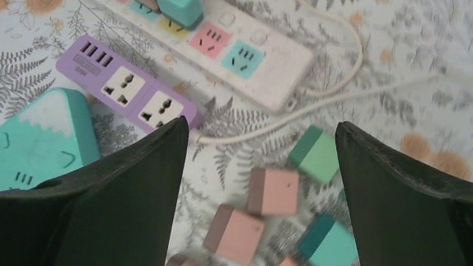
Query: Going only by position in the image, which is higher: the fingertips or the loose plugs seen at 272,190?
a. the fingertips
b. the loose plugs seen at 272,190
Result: a
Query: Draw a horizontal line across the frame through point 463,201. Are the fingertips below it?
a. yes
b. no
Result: b
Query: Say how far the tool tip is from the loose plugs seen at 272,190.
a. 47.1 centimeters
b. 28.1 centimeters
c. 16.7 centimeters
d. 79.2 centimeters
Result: c
